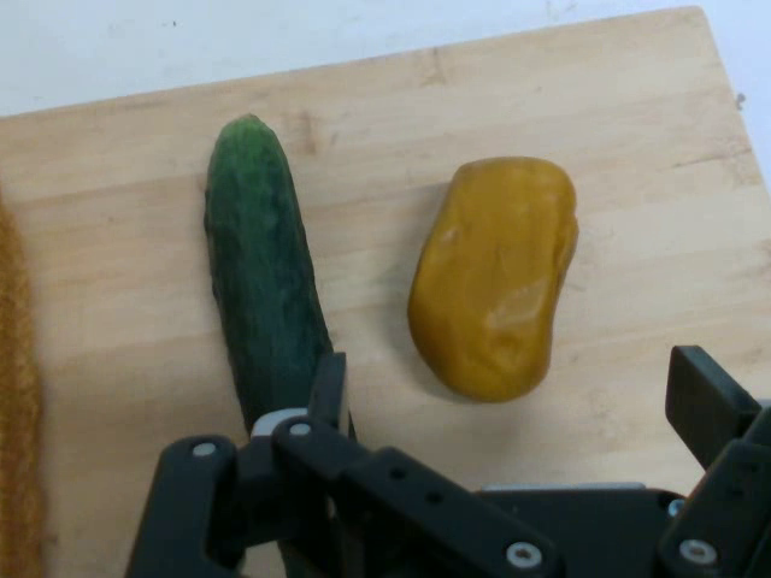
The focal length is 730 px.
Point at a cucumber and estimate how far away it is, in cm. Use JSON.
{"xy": [263, 279], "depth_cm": 26.4}
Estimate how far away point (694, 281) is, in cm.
29.8
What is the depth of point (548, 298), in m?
0.253
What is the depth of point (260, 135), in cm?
29.3
